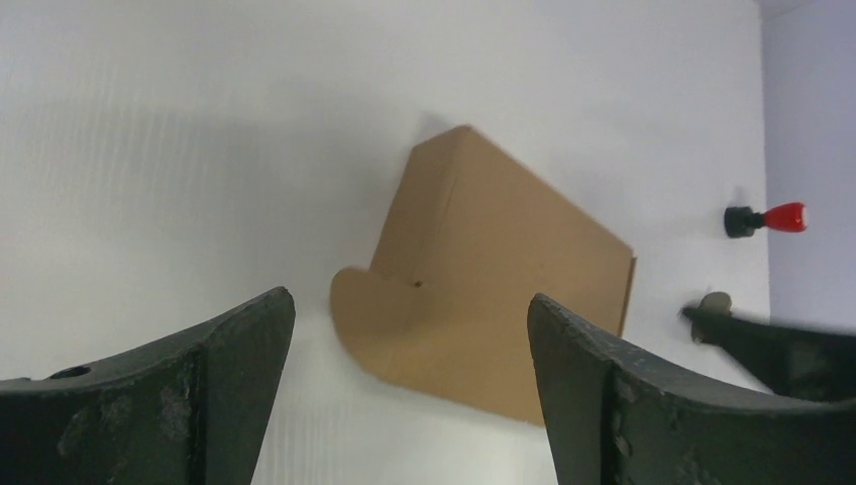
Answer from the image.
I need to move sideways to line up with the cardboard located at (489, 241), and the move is 1.6 in to the right.
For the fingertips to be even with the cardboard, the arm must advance 2.8 in.
